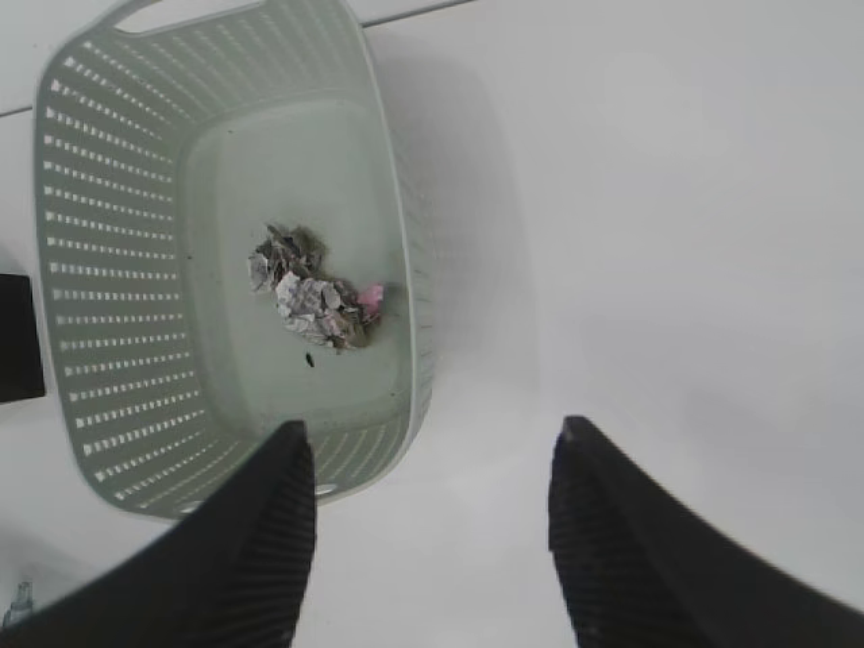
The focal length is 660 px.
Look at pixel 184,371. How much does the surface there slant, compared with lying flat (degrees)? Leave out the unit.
74

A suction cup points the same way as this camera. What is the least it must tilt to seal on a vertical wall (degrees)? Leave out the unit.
79

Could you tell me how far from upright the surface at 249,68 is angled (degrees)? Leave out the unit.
10

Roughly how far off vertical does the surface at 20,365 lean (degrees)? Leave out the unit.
1

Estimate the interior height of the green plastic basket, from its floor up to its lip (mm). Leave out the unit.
88

